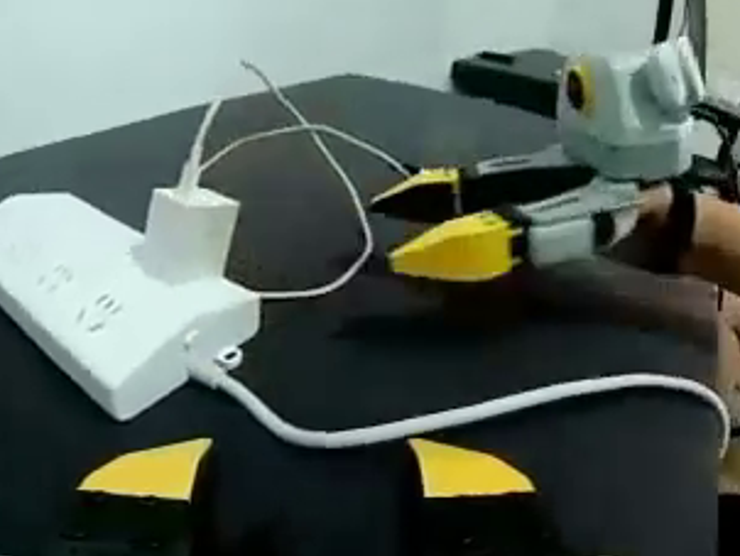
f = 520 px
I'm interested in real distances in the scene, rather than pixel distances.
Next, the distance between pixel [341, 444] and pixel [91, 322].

About 133 millimeters.

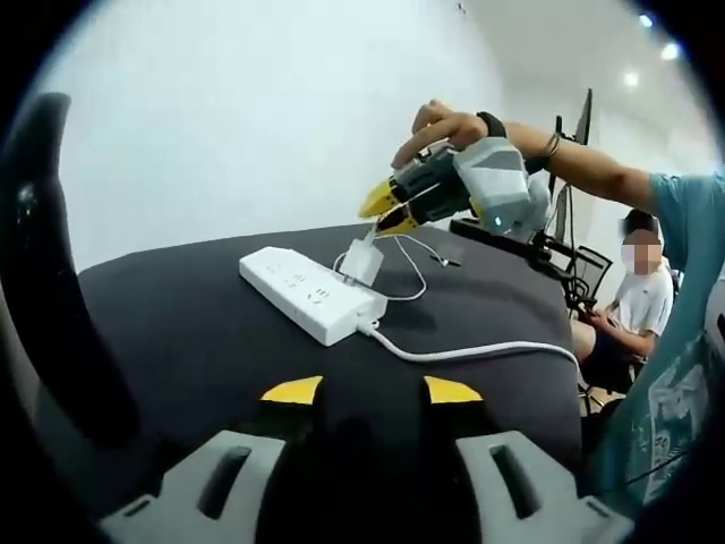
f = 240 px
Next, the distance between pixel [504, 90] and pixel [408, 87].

About 1848 millimeters.

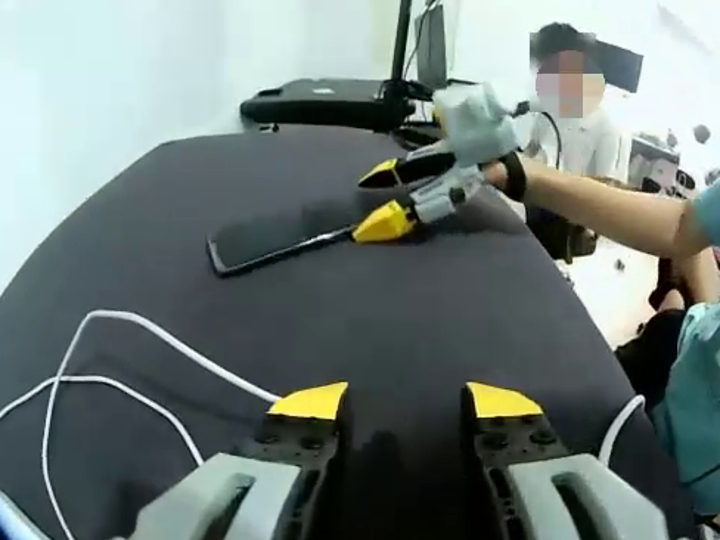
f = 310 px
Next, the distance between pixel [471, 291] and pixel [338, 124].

About 1040 millimeters.

